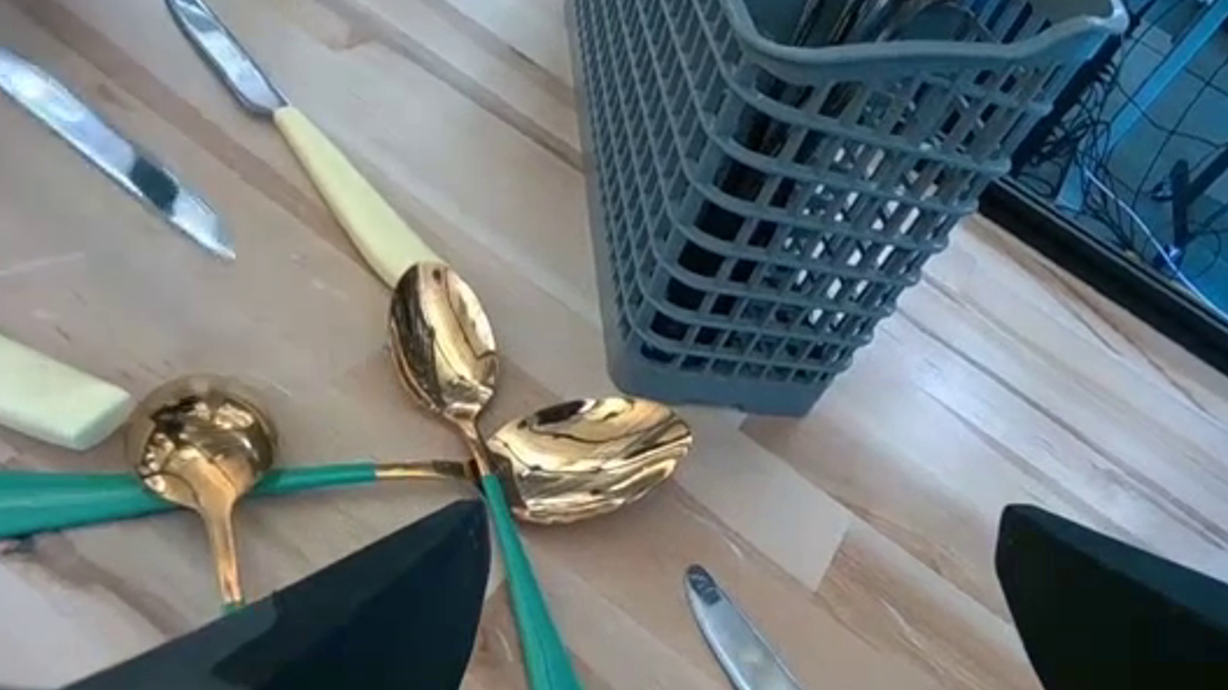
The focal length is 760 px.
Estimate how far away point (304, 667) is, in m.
0.062
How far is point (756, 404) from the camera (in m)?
0.286
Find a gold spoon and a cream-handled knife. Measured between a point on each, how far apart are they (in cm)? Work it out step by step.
Gold spoon: pixel (203, 441), depth ≈ 20.0 cm
Cream-handled knife: pixel (8, 383), depth ≈ 18.9 cm
Offset in the image plane ≈ 4.5 cm
Depth offset = 20.0 - 18.9 = 1.1 cm
Total distance = √(offset in the image plane² + depth offset²) = √(4.5² + 1.1²) = 4.6 cm
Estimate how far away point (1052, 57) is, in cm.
18.3
